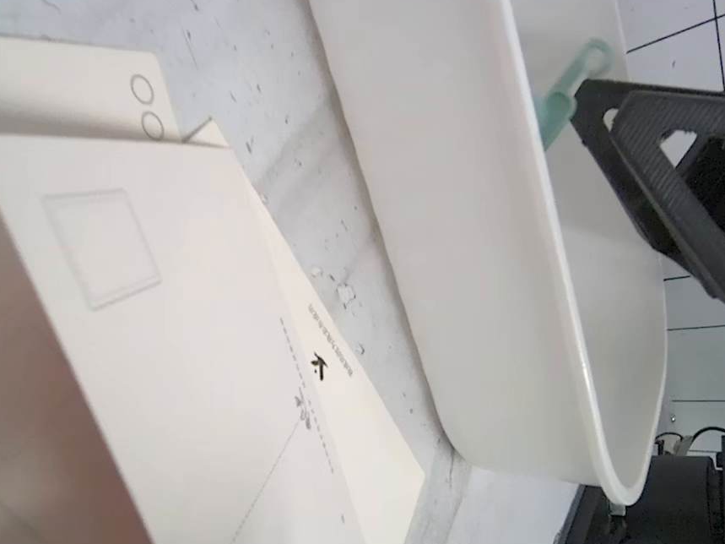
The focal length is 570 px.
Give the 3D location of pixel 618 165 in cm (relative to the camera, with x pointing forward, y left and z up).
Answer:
(24.5, -10.1, 3.8)

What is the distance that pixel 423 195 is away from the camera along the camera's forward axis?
0.191m

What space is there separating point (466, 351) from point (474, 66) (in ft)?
0.284

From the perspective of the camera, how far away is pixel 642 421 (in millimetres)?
261

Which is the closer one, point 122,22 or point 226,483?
point 226,483

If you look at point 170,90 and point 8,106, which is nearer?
point 8,106

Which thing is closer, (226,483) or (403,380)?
(226,483)

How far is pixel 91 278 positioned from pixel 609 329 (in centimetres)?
28.6

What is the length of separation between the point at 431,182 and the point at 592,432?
0.294 ft

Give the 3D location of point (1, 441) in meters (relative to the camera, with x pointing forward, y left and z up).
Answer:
(0.094, 0.065, -0.028)

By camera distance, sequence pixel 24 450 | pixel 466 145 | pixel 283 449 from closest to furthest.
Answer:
1. pixel 24 450
2. pixel 283 449
3. pixel 466 145

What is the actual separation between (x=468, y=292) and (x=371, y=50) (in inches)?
3.04

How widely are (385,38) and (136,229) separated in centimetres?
11.1

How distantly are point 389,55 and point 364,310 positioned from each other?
7.5cm

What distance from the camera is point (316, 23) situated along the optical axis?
195mm

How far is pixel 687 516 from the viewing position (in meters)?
0.357

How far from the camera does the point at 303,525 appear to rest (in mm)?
127

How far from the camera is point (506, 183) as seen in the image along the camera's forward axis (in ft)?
0.563

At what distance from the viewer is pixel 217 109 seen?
0.152 m

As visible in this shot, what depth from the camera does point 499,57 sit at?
16.1cm

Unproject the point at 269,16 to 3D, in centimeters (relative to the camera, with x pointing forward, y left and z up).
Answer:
(17.6, 2.8, 6.9)

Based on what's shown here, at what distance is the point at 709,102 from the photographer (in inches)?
8.26

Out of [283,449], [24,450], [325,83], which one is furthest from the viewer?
[325,83]
